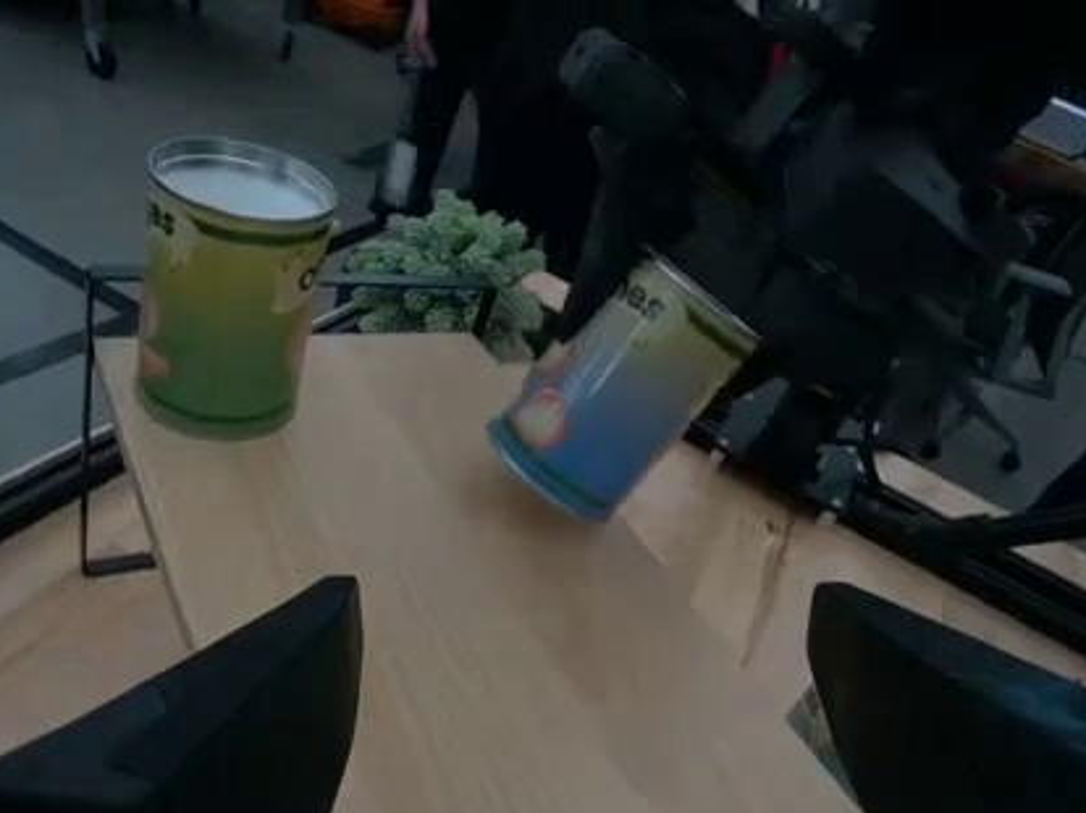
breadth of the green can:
0.06 m.
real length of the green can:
0.11 m.
